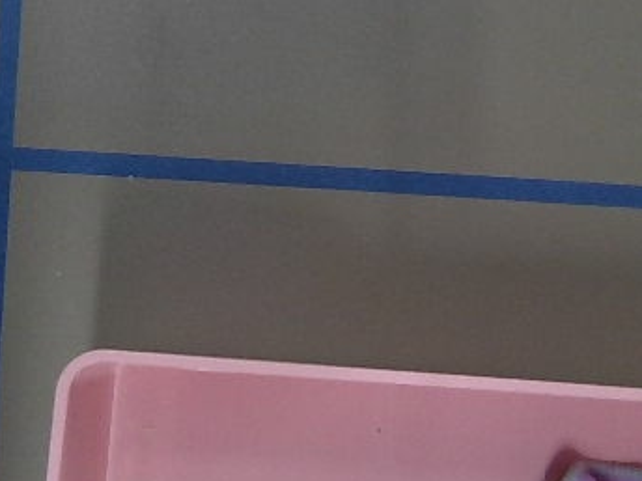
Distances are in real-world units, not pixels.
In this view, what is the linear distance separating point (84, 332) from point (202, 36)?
14.0 centimetres

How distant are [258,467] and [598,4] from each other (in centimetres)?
25.6

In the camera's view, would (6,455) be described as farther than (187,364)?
Yes

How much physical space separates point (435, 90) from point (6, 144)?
0.191 meters

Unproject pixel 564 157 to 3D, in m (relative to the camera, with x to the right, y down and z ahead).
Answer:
(0.108, -0.037, 0.403)

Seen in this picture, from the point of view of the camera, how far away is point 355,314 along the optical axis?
0.385m

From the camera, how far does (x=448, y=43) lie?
39.7cm

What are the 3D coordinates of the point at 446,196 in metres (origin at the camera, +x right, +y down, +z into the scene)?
(0.055, -0.019, 0.394)

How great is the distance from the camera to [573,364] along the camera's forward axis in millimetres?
400

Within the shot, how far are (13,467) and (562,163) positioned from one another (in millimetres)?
278

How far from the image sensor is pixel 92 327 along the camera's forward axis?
1.206 feet

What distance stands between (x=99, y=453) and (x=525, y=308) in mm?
198

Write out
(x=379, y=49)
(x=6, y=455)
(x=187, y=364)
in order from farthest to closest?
(x=379, y=49) → (x=6, y=455) → (x=187, y=364)

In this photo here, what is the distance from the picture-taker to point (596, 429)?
1.304 ft

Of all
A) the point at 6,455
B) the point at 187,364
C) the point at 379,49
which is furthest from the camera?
the point at 379,49

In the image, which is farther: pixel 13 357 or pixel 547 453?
pixel 547 453

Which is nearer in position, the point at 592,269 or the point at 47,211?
the point at 47,211

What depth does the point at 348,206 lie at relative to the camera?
15.24 inches

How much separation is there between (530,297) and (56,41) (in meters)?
0.238

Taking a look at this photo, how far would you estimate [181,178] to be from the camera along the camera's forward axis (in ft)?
1.234

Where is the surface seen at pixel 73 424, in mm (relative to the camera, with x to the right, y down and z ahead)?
(-85, 64, 289)

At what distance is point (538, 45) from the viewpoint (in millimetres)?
403

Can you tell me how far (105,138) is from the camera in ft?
1.220
